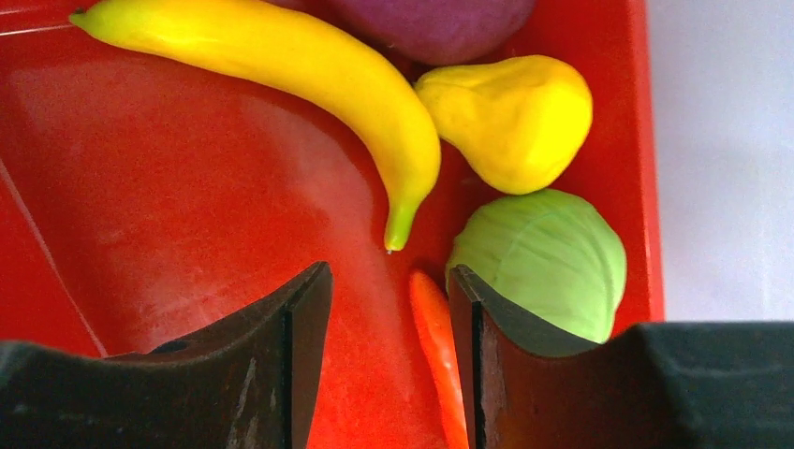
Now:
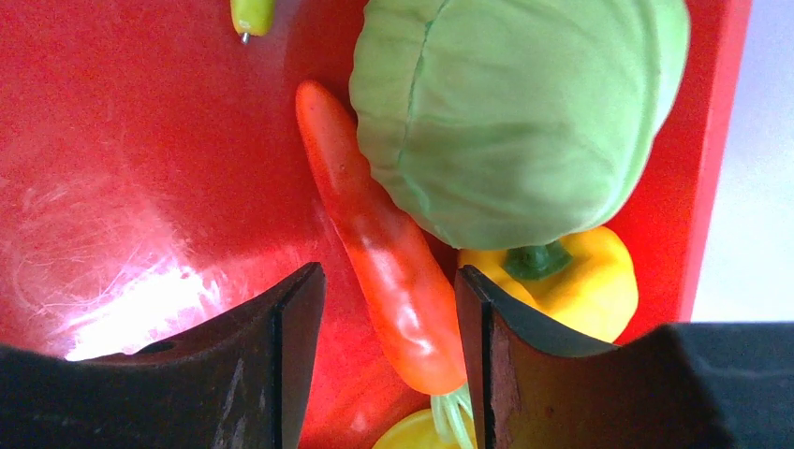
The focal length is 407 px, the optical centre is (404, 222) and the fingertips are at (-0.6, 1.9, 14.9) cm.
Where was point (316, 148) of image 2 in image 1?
[422, 311]
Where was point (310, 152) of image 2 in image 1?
[415, 313]
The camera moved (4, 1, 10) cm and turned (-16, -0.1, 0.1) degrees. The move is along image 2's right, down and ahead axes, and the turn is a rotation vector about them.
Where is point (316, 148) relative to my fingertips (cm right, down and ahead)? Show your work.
In image 1: (422, 311)
Lens distortion: small
With the camera's turn undone = (422, 311) rotated by (16, 0.1, -0.1) degrees = (422, 196)
Shift in x = 422 - 316 = 106 px
Pixels from centre = 422 - 404 = 18 px
Depth = (focal length * move right - pixels from centre * move ahead) / shift = (407 * 4 - 18 * 10) / 106 = (1628 - 180) / 106 = 1448 / 106 = 13.7 cm
Right of the camera = (x - centre x) * depth / focal length = (316 - 404) * 13.7 / 407 = -3.0 cm
Down from the camera = (y - centre y) * depth / focal length = (148 - 222) * 13.7 / 407 = -2.5 cm
From the fingertips = (right, down, depth) - fingertips = (-3.0, -2.5, 13.7) - (-0.6, 1.9, 14.9) = (-2.4, -4.4, -1.2) cm
Between the fingers? no
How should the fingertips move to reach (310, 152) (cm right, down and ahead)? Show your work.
In image 1: (415, 313)
Lens distortion: small
With the camera's turn undone = (415, 313) rotated by (16, 0.1, -0.1) degrees = (416, 198)
Shift in x = 416 - 310 = 106 px
Pixels from centre = 416 - 404 = 12 px
Depth = (focal length * move right - pixels from centre * move ahead) / shift = (407 * 4 - 12 * 10) / 106 = (1628 - 120) / 106 = 1508 / 106 = 14.2 cm
Right of the camera = (x - centre x) * depth / focal length = (310 - 404) * 14.2 / 407 = -3.3 cm
Down from the camera = (y - centre y) * depth / focal length = (152 - 222) * 14.2 / 407 = -2.4 cm
From the fingertips = (right, down, depth) - fingertips = (-3.3, -2.4, 14.2) - (-0.6, 1.9, 14.9) = (-2.7, -4.3, -0.7) cm
Between the fingers? no
